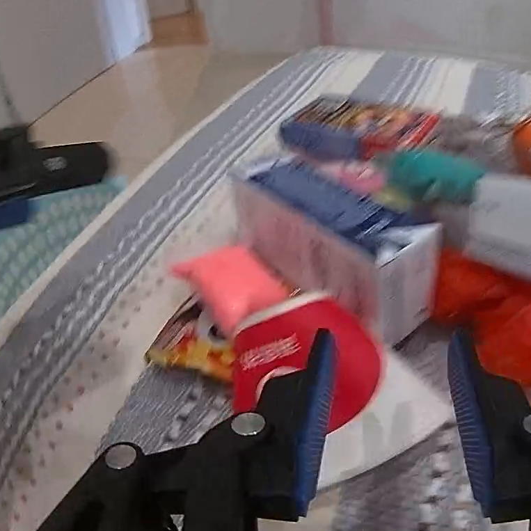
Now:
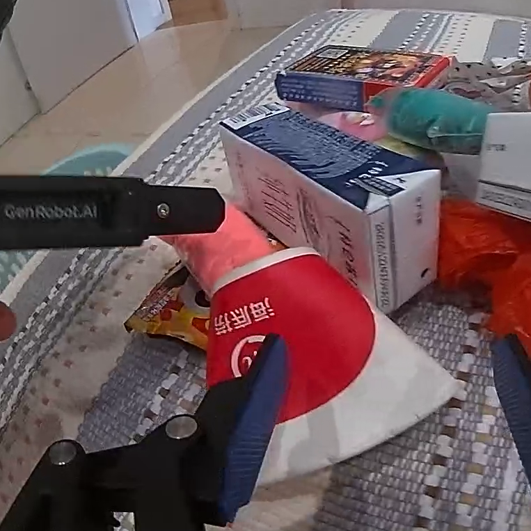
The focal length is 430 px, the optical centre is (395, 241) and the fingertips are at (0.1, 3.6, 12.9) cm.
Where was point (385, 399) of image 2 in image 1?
[390, 421]
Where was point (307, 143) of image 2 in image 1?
[315, 196]
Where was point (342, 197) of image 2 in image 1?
[353, 250]
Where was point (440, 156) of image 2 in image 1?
[432, 208]
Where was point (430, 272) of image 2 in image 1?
[427, 311]
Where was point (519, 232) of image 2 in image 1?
[505, 280]
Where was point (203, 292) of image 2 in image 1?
[217, 327]
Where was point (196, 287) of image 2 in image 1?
[210, 322]
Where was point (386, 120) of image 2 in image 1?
[384, 175]
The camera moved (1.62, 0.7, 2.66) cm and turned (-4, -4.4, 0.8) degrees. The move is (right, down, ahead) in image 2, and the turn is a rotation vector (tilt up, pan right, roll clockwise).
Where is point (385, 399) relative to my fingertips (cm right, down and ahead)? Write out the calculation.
Same point in image 1: (390, 421)
Lens distortion: significant, but it mostly cancels in the depth
Corrected for the turn = (390, 421) rotated by (4, 4.4, -0.8) degrees = (425, 387)
Disparity in x = 425 - 385 = 40 px
Pixels from centre = 425 - 395 = 30 px
Depth = (focal length * move right - pixels from centre * move ahead) / disparity = (430 * 1.62 - 30 * 2.66) / 40 = (696.6 - 79.8) / 40 = 616.8 / 40 = 15.4 cm
Right of the camera ≈ -0.4 cm
Down from the camera ≈ 6.0 cm
Offset = (right, down, depth) - fingertips = (-0.4, 6.0, 15.4) - (0.1, 3.6, 12.9) = (-0.5, 2.4, 2.5) cm
Between the fingers? no
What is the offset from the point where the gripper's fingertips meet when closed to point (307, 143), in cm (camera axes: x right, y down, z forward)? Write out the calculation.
Same point in image 1: (315, 196)
Lens distortion: small
Corrected for the turn = (315, 196) rotated by (4, 4.4, -0.8) degrees = (347, 167)
Disparity in x = 347 - 307 = 40 px
Pixels from centre = 347 - 395 = -48 px
Depth = (focal length * move right - pixels from centre * move ahead) / disparity = (430 * 1.62 - (-48) * 2.66) / 40 = (696.6 - (-127.68)) / 40 = 824.28 / 40 = 20.6 cm
Right of the camera ≈ -4.4 cm
Down from the camera ≈ -4.8 cm
Offset = (right, down, depth) - fingertips = (-4.4, -4.8, 20.6) - (0.1, 3.6, 12.9) = (-4.5, -8.4, 7.7) cm
Between the fingers? no
